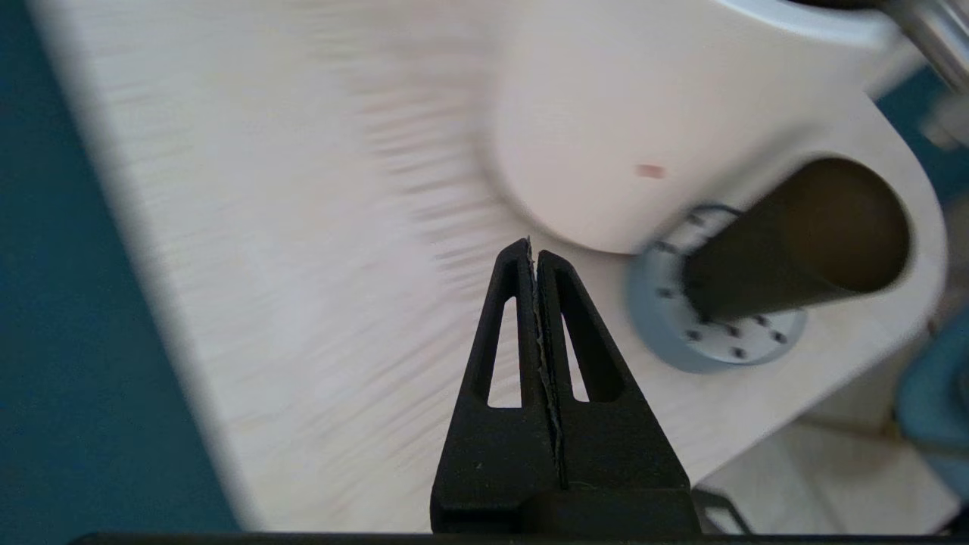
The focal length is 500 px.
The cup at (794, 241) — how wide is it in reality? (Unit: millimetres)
69 millimetres
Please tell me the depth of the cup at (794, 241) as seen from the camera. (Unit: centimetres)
25.8 centimetres
